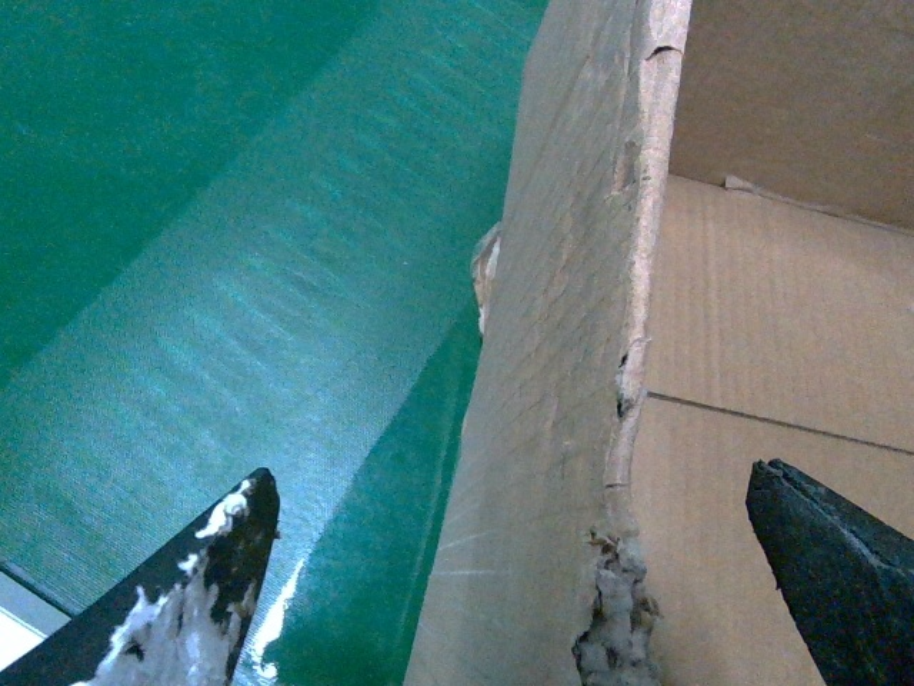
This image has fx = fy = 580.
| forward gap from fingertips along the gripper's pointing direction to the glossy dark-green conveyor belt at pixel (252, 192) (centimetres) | 23.2 |
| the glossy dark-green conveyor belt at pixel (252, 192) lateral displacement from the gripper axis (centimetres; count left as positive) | 12.2 |
